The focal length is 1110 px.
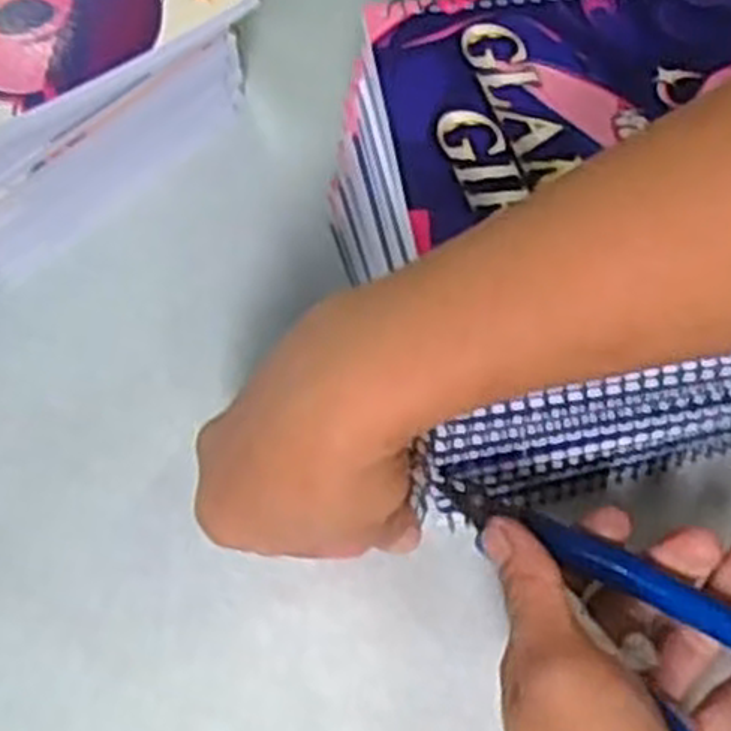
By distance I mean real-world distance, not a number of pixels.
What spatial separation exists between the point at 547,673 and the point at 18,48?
0.278 m

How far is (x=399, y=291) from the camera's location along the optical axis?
296 millimetres

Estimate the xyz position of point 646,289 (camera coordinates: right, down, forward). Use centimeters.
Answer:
(6.7, -1.8, 26.8)

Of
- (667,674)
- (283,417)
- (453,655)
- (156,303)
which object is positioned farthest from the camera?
(156,303)

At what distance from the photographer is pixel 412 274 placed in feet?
0.978

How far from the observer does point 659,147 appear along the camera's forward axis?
27.1 centimetres

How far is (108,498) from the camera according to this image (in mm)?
432

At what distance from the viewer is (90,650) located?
0.404 metres

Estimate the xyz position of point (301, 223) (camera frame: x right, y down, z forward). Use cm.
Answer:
(-2.9, -6.5, 50.6)

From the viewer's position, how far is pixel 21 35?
397mm

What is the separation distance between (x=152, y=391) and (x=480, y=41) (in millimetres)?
193

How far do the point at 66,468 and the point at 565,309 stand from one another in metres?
0.240

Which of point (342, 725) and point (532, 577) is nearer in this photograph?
point (532, 577)

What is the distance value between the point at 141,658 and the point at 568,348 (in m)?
0.211

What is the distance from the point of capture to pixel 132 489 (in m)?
0.434

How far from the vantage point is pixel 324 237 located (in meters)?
0.500

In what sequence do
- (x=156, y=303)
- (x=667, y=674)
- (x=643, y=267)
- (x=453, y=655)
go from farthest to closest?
(x=156, y=303) > (x=453, y=655) > (x=667, y=674) > (x=643, y=267)

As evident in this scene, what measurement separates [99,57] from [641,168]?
21.5 cm

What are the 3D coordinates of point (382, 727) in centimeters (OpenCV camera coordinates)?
(0.5, 12.4, 39.6)

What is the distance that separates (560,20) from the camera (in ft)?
1.326

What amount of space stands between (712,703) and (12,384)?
0.945ft

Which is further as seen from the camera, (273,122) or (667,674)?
(273,122)

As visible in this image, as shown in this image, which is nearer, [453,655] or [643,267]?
[643,267]
